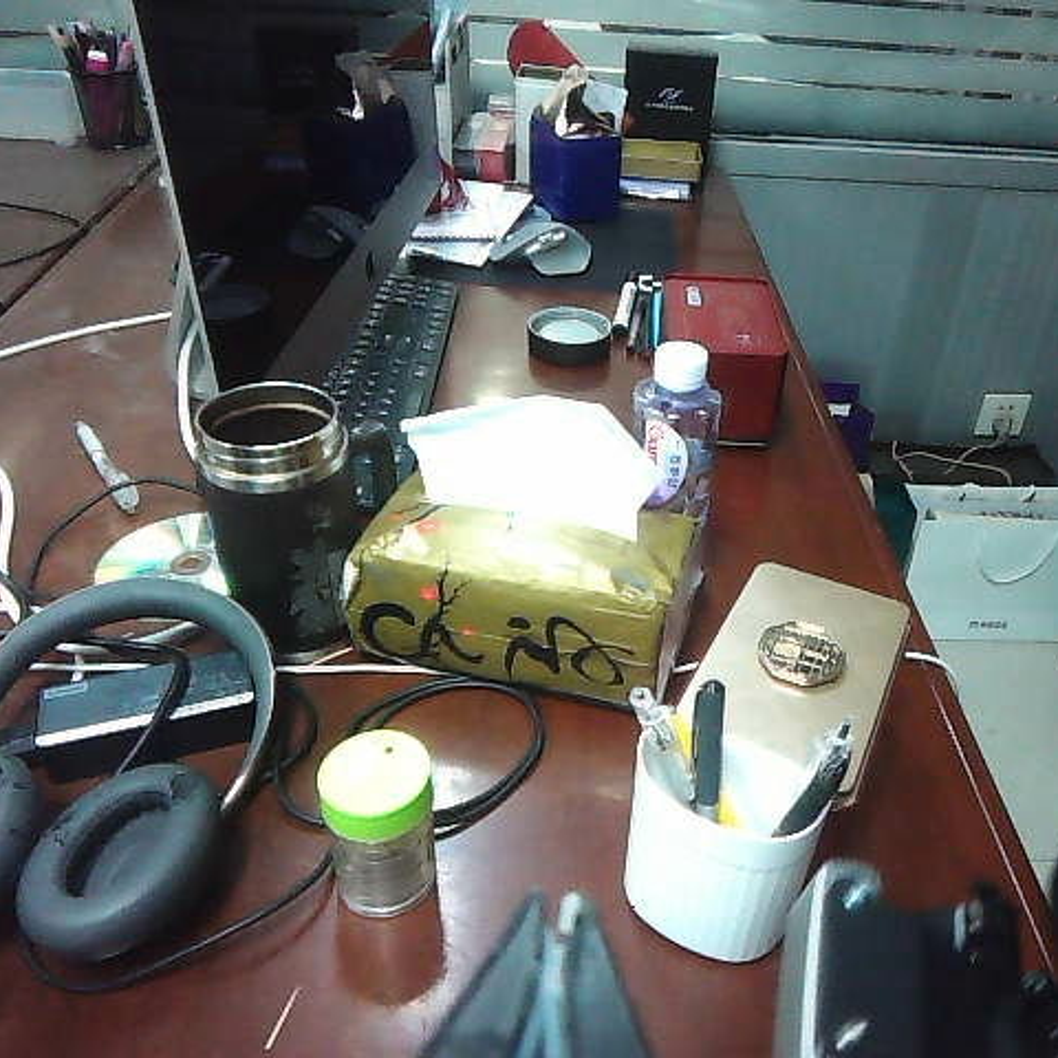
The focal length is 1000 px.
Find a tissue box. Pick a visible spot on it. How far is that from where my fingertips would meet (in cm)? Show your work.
Where the fingertips would meet: pixel (551, 932), depth ≈ 9.5 cm
Tissue box: pixel (521, 605), depth ≈ 57.3 cm
Ahead = object depth - fingertip depth = 57.3 - 9.5 = 47.8 cm
Right of the fingertips ≈ -6.4 cm
Down from the fingertips ≈ 0.4 cm
Distance = sqrt(ahead^2 + right^2 + down^2) = sqrt(47.8^2 + (-6.4)^2 + 0.4^2) = 48.2 cm
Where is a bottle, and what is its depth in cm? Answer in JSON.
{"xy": [382, 821], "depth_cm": 45.1}
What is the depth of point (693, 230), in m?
1.31
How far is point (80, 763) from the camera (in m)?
0.54
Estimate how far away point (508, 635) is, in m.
0.59
